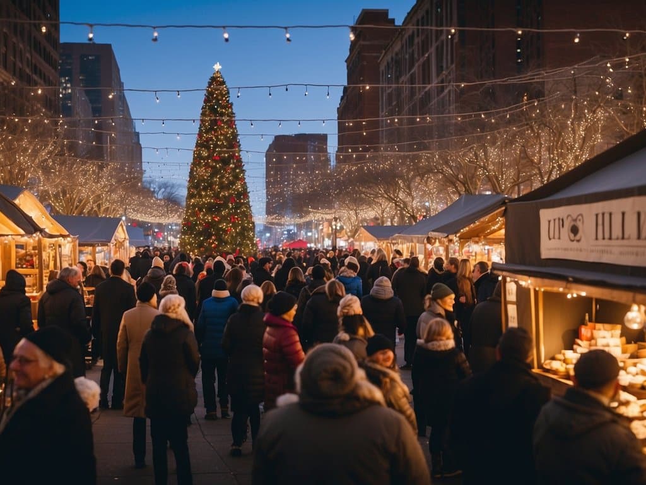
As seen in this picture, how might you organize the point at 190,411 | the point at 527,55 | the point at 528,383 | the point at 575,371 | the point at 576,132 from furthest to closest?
the point at 527,55 → the point at 576,132 → the point at 190,411 → the point at 528,383 → the point at 575,371

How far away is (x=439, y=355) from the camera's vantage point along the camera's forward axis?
6.39 metres

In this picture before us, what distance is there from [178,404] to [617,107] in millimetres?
24756

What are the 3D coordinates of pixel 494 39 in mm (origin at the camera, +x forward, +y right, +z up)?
(79193, 18365, 21773)

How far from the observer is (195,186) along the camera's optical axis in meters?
38.3

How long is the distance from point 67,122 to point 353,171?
37.3m

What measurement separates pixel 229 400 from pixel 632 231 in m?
6.78

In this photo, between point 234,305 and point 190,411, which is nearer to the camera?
point 190,411

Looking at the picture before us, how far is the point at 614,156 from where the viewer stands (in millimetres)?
7168

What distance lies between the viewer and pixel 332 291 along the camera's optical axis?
8.82 meters

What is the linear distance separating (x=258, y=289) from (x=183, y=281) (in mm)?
5526

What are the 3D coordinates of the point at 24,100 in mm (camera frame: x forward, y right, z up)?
(40793, -16863, 7995)

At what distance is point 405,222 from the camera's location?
207 ft

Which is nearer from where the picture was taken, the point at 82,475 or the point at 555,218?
the point at 82,475

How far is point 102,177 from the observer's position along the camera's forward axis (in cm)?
5053

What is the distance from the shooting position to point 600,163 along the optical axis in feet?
23.8

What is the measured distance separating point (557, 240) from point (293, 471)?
4321mm

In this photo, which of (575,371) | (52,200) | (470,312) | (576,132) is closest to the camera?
(575,371)

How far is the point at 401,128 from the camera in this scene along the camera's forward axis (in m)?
46.7

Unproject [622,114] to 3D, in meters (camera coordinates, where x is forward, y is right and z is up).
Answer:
(30.41, 12.29, 5.24)

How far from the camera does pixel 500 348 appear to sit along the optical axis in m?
4.81

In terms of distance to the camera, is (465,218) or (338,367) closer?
(338,367)

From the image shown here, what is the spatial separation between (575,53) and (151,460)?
6454cm
